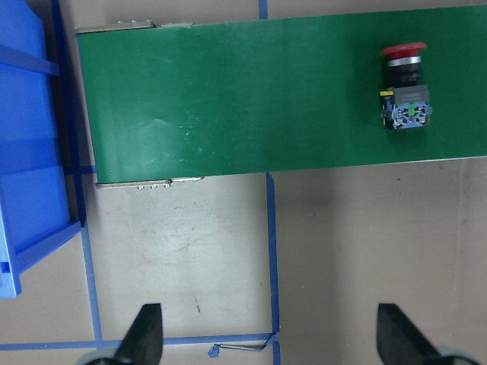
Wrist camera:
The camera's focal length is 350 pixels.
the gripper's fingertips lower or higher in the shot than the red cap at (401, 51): lower
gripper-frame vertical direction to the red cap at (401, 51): up
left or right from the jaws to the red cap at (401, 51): right
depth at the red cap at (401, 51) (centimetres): 33.0
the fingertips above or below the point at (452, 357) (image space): above
